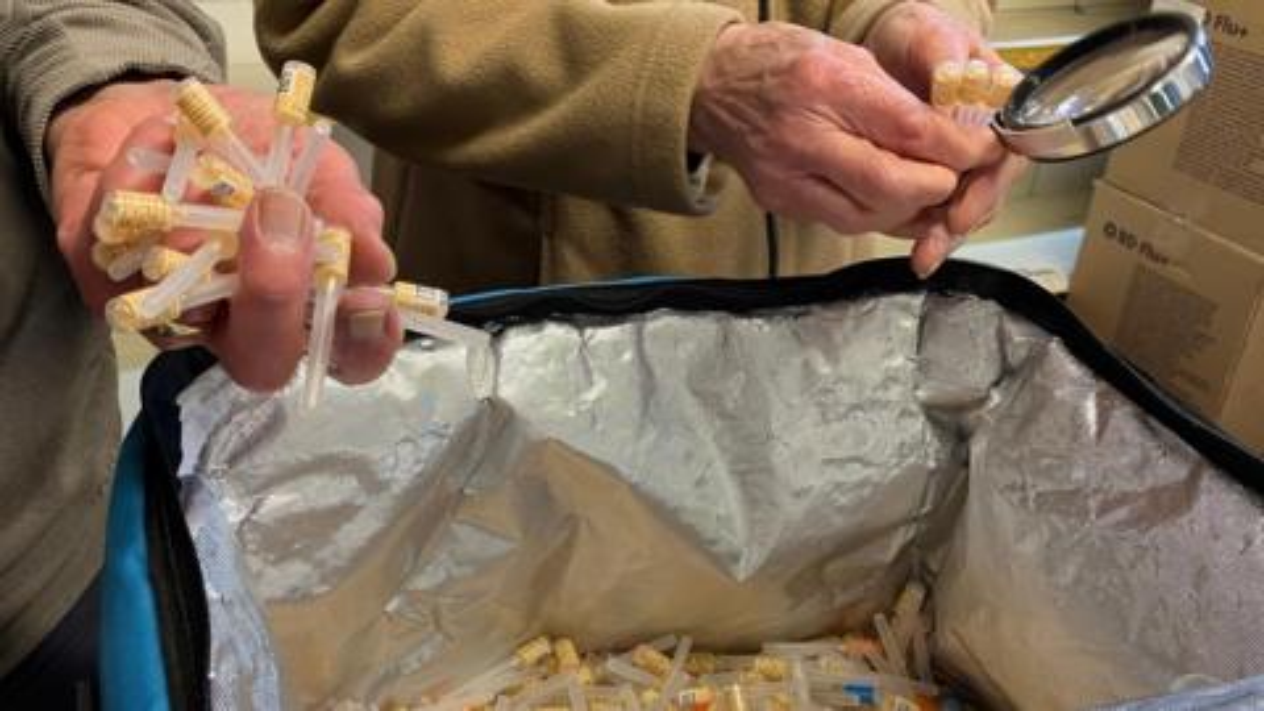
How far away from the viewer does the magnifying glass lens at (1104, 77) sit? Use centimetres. The magnifying glass lens at (1104, 77) lies at roughly 69.4 cm from the camera.
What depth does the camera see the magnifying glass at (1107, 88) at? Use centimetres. The magnifying glass at (1107, 88) lies at roughly 67.9 cm from the camera.
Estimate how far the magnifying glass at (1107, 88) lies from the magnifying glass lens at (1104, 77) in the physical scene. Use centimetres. Measured point to point, the magnifying glass lens at (1104, 77) and the magnifying glass at (1107, 88) are 1.6 cm apart.
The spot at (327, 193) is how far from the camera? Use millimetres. From the lens, the spot at (327, 193) is about 592 mm away.
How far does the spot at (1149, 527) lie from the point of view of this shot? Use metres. Measured from the camera, the spot at (1149, 527) is 0.766 m away.
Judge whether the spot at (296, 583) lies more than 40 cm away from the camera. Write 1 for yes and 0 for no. 1
